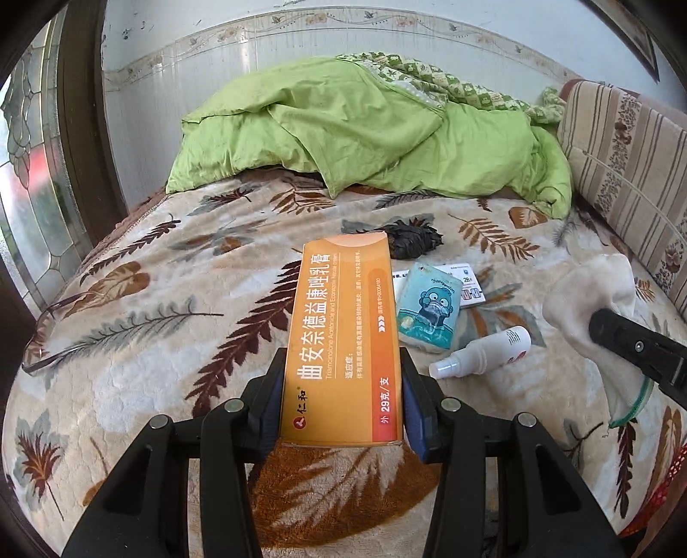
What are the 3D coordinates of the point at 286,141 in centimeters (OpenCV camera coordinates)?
(-11.0, -28.3, 45.0)

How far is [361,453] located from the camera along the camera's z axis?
14.4 centimetres

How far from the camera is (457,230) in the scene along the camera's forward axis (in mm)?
397

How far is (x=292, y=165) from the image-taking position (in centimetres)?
47.4

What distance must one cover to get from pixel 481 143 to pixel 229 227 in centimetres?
57.8

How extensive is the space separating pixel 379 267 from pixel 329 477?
12.7 centimetres

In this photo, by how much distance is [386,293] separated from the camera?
0.379 feet

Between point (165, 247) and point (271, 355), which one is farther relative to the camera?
point (165, 247)

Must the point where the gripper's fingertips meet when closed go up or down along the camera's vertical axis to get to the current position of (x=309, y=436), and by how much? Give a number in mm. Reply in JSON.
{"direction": "down", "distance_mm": 18}

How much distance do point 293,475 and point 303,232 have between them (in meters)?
0.309

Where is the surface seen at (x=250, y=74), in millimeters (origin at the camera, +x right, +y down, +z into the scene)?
(-247, -565, 504)

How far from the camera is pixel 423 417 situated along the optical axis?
0.230 feet

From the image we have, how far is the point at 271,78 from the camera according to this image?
452 mm

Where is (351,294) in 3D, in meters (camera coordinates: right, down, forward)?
(0.004, 0.003, 0.117)

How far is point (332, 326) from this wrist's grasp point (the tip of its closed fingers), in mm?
29

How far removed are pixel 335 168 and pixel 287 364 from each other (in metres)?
0.449

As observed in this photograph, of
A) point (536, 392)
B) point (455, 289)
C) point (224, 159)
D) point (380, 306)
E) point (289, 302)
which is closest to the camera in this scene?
point (380, 306)

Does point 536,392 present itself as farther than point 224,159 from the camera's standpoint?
No

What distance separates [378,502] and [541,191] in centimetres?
72.8

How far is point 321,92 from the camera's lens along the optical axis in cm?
43.3

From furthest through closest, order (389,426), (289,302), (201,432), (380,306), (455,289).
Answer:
1. (289,302)
2. (455,289)
3. (380,306)
4. (389,426)
5. (201,432)

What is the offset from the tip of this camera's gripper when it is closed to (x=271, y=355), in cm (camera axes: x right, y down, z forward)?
(-5.9, 2.3, 7.9)

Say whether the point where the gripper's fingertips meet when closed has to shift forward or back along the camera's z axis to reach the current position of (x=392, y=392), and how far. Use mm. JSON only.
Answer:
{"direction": "back", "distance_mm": 39}

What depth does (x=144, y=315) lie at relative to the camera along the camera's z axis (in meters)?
0.237

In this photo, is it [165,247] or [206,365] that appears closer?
[206,365]

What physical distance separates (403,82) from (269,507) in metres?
0.731

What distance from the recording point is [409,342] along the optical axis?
0.221m
